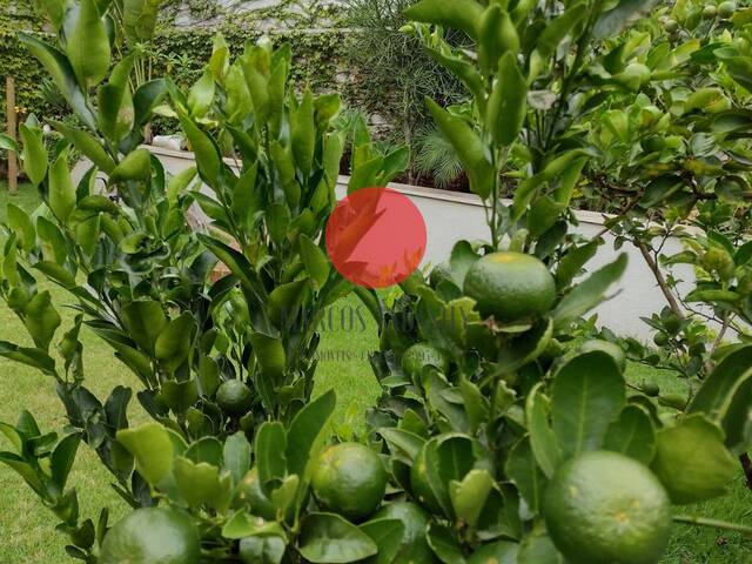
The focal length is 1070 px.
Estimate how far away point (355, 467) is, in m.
0.642
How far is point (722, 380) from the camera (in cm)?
58.2
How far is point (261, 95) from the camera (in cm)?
75.9
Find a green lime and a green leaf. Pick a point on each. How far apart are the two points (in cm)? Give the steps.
Green lime: pixel (510, 287), depth: about 63.0 cm
Green leaf: pixel (586, 401), depth: about 58.1 cm
Difference in the image plane: about 7.1 cm
Depth difference = 63.0 - 58.1 = 4.9 cm
Distance = sqrt(difference in the image plane^2 + depth difference^2) = sqrt(7.1^2 + 4.9^2) = 8.6 cm
